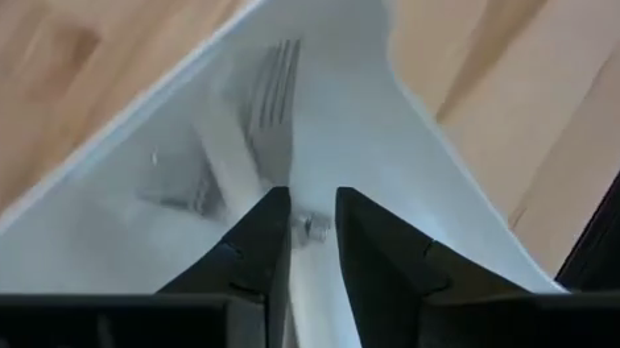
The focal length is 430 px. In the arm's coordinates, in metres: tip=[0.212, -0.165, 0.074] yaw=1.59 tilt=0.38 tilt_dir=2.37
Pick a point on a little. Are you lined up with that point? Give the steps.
Little: pixel (311, 220)
Going straight down, the gripper lands at: (249, 159)
Gap right in the picture ≈ 0.026 m
Gap up in the picture ≈ -0.029 m
Picture right, in the arm's axes = (cos(yaw), sin(yaw)) = (cos(1.59), sin(1.59)) = (-0.019, 1.000)
Picture up, in the arm's axes = (-sin(yaw), cos(yaw)) = (-1.000, -0.019)
Move = gap right * picture right + gap up * picture up = 0.026 * (-0.019, 1.000) + (-0.029) * (-1.000, -0.019) = (0.029, 0.027) m
New position = tip + move = (0.212, -0.165) + (0.029, 0.027) = (0.241, -0.138) m
Distance to move = sqrt(0.029^2 + 0.027^2) = 0.040 m
Lined up (within 0.02 m)? 0.040 >= 0.02, so no
